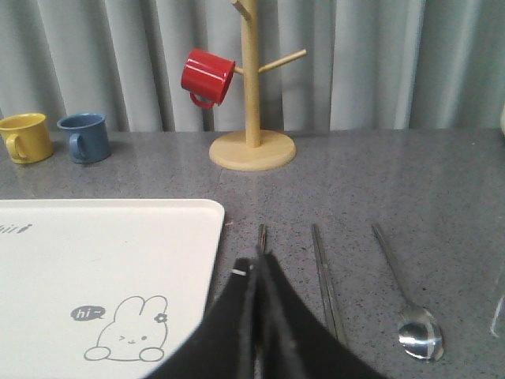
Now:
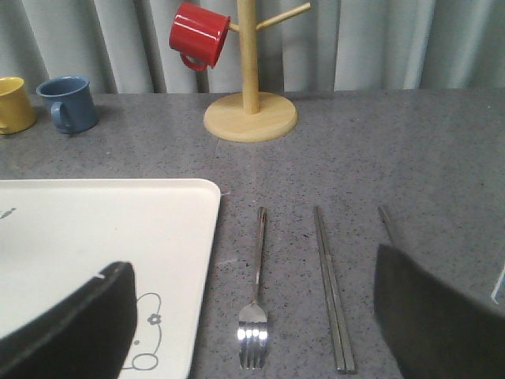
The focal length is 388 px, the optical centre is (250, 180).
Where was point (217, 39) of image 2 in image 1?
[223, 80]
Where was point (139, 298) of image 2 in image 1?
[146, 300]
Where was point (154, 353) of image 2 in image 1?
[160, 347]
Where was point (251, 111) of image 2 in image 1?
[253, 144]
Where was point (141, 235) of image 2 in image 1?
[149, 247]
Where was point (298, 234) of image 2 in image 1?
[297, 247]
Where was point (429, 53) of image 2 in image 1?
[416, 97]
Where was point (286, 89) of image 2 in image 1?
[286, 128]
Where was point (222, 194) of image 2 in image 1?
[226, 213]
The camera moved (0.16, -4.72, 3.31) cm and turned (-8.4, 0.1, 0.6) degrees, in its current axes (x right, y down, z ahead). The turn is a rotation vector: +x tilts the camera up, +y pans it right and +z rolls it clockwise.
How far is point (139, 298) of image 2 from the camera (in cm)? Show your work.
Same point in image 1: (146, 300)
Lens distortion: small
Corrected for the turn = (146, 300) rotated by (8.4, -0.1, -0.6) degrees = (150, 241)
Disparity in y = 241 - 298 = -57 px
Pixels from centre = 241 - 180 = 61 px
Depth = (focal length * move down - pixels from centre * move ahead) / disparity = (388 * (-4.72) - 61 * 3.31) / (-57) = (-1831.36 - 201.91) / (-57) = -2033.27 / (-57) = 35.7 cm
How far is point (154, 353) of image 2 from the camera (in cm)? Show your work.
Same point in image 1: (160, 347)
Lens distortion: small
Corrected for the turn = (160, 347) rotated by (8.4, -0.1, -0.6) degrees = (165, 284)
Disparity in y = 284 - 353 = -69 px
Pixels from centre = 284 - 180 = 104 px
Depth = (focal length * move down - pixels from centre * move ahead) / disparity = (388 * (-4.72) - 104 * 3.31) / (-69) = (-1831.36 - 344.24) / (-69) = -2175.6 / (-69) = 31.5 cm
